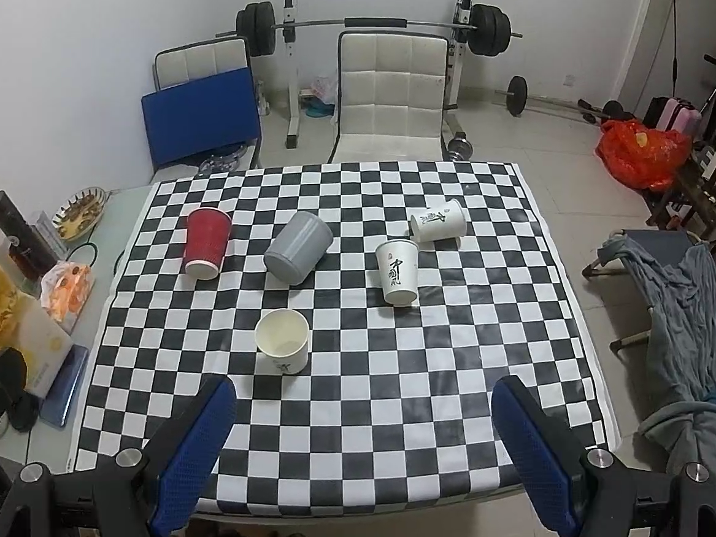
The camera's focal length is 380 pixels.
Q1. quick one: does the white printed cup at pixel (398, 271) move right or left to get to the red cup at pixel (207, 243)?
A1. left

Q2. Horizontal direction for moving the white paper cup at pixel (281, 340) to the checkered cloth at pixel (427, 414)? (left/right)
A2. right

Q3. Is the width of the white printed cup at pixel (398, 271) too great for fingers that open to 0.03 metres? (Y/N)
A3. Y

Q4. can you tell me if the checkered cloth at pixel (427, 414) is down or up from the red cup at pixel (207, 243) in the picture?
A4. down

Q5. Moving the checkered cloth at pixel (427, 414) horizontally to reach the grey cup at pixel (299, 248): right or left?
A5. left

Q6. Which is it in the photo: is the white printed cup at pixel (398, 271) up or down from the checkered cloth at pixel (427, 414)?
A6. up

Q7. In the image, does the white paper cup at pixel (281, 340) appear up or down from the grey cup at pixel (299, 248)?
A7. down

